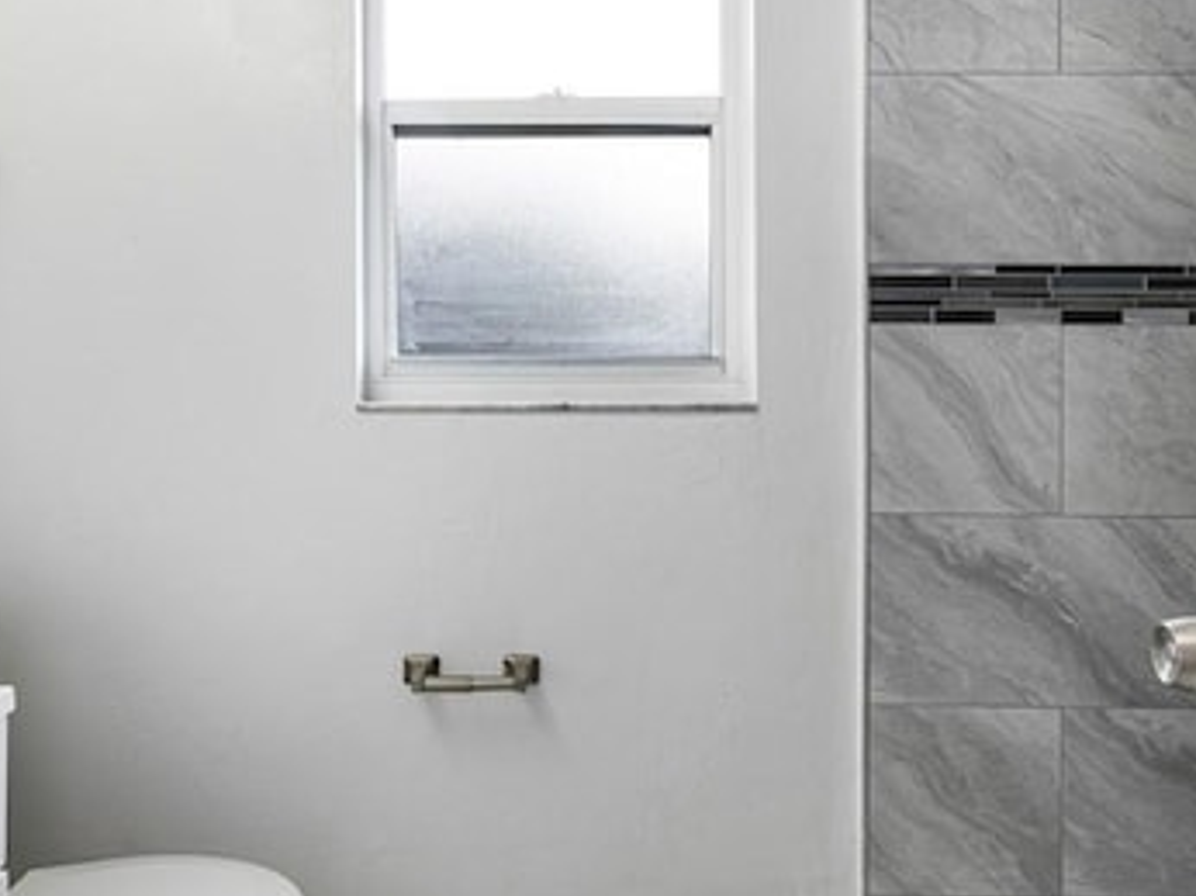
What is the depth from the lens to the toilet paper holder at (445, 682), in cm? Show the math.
Edge pixels: (400, 674), (542, 673)
Physical size parallel to the image plane ~ 21.9 cm
Size in pixels = sqrt((542 - 400)**2 + (674 - 673)**2) = 142 px
Focal length ~ 1180 px
Depth = focal length * physical size / size in pixels = 1180 * 21.9 / 142 = 182.0 cm
